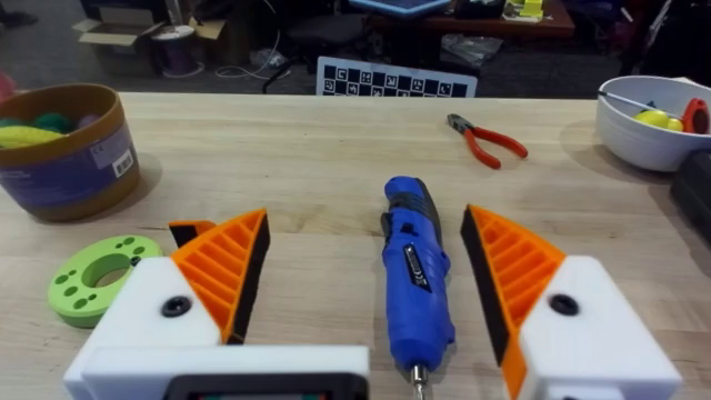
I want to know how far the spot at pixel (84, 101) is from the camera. 46cm
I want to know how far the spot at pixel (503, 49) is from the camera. 317cm
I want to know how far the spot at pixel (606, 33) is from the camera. 320cm
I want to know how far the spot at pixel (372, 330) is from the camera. 32cm
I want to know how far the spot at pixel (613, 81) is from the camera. 51cm
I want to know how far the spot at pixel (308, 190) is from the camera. 46cm
